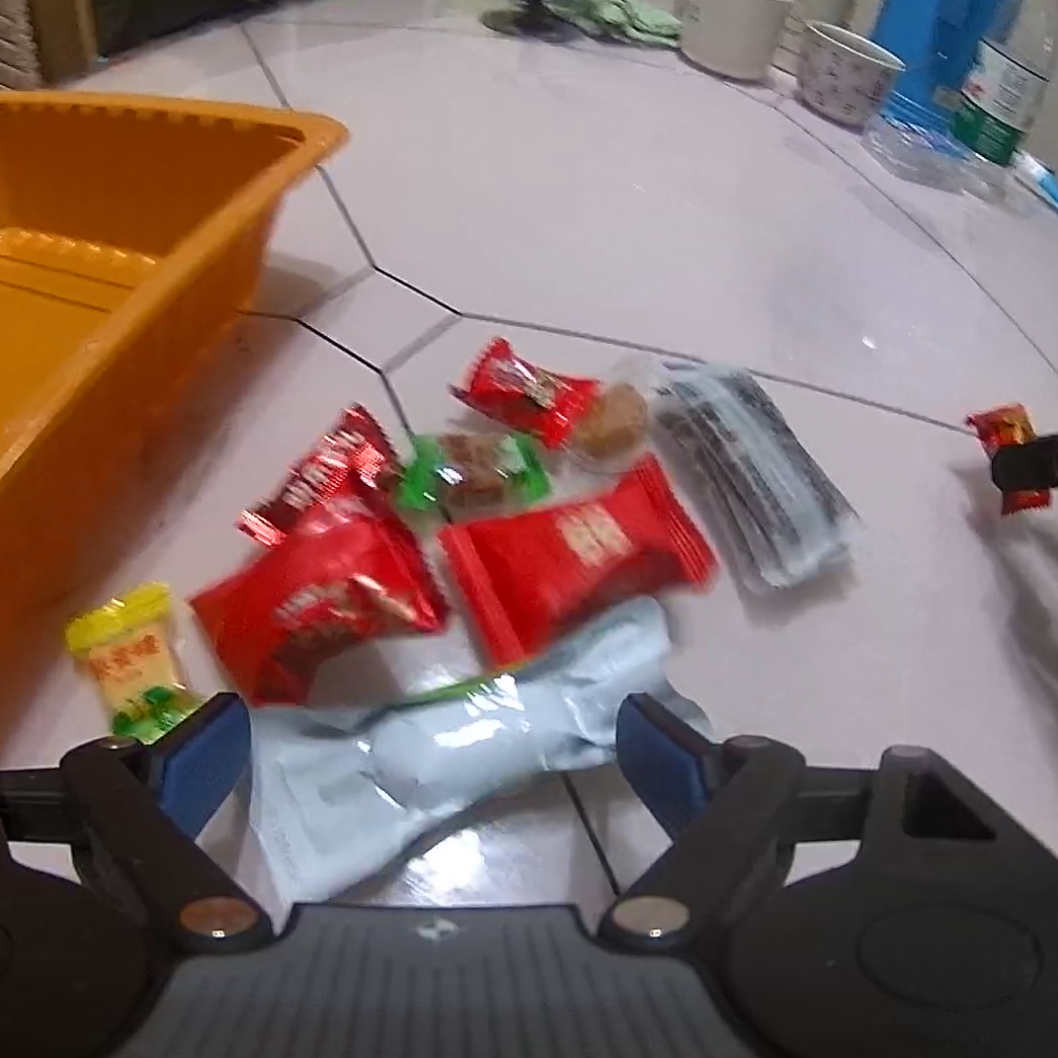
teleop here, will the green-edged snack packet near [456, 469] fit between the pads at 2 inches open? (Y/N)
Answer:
Y
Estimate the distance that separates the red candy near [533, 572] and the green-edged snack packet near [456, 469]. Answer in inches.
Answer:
~1.7 inches
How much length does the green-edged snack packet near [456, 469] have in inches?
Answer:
~1.6 inches
